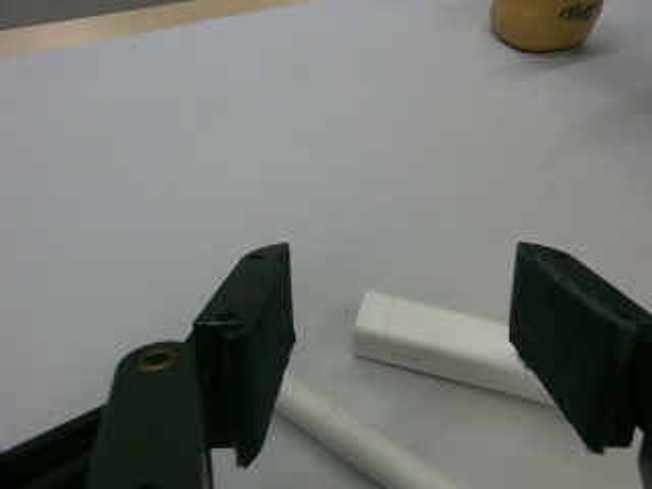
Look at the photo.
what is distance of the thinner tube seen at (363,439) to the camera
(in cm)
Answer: Roughly 14.2 cm
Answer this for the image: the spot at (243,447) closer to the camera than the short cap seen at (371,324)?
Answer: Yes
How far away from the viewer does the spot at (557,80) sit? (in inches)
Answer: Roughly 12.5 in
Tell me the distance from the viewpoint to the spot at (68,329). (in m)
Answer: Roughly 0.182 m
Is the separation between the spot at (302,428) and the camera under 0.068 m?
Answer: No
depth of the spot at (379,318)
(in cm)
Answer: Roughly 16.0 cm
